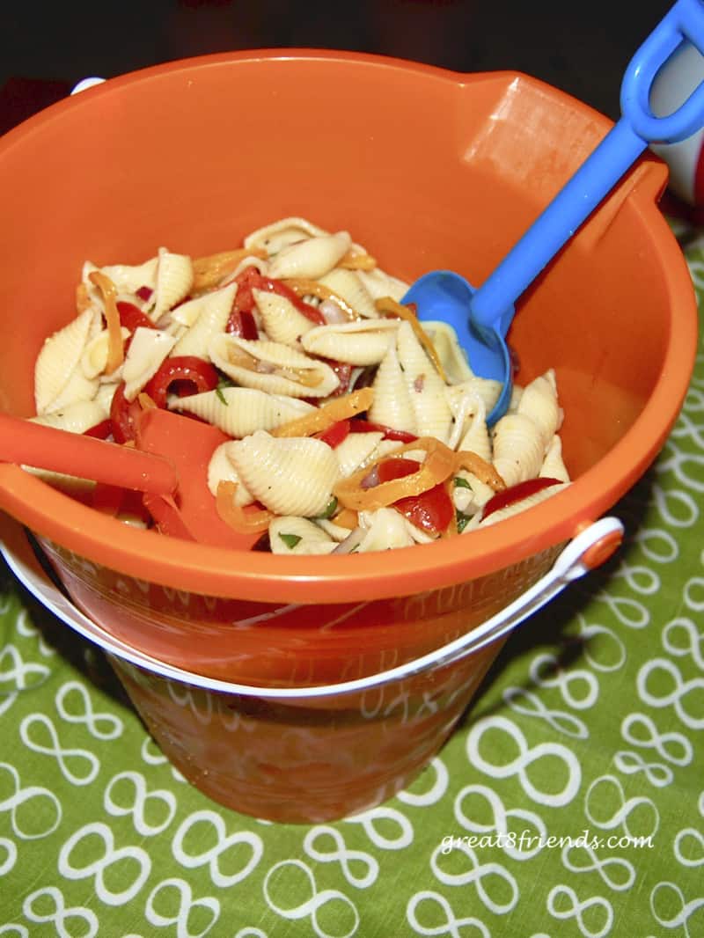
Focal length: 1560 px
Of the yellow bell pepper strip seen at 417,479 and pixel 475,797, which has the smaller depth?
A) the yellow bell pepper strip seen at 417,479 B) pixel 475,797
A
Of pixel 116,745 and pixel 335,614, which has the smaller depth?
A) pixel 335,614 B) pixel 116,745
A
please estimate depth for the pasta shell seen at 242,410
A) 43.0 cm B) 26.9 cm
A
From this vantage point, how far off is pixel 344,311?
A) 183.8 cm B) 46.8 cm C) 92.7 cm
B
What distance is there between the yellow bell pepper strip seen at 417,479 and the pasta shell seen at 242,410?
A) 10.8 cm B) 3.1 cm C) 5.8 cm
C
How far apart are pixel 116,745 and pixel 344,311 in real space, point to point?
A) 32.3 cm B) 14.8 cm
B
